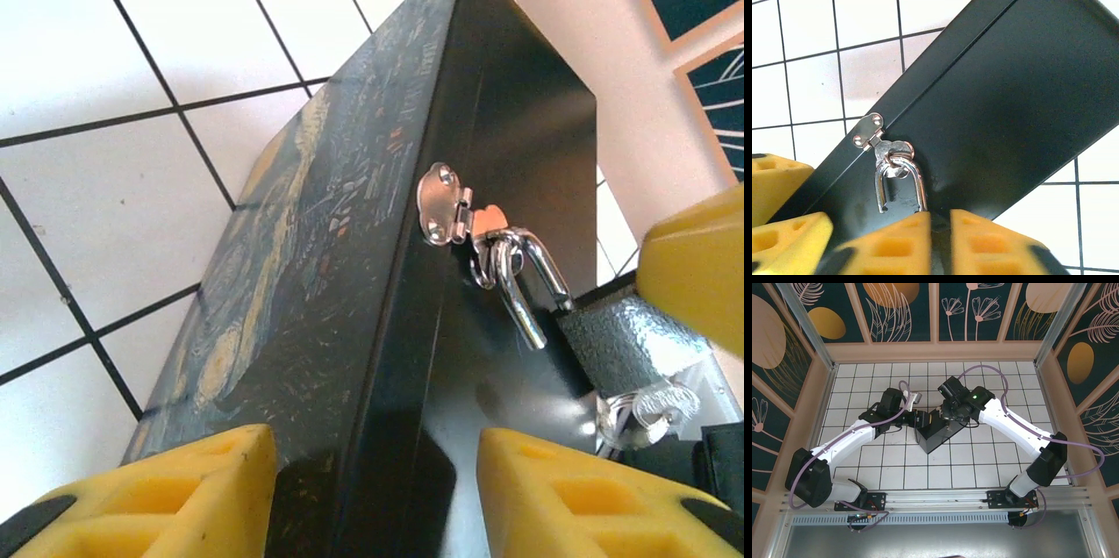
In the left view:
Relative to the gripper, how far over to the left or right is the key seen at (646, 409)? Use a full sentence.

Relative to the jaws, the side-to-side position of the key seen at (646, 409) is 7.7 cm right.

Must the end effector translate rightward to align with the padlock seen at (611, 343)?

Yes.

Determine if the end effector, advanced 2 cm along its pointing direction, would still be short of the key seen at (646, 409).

Yes.

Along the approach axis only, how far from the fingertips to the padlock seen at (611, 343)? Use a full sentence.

Projected onto the approach axis, the distance from the fingertips to the padlock seen at (611, 343) comes to 3.5 cm.

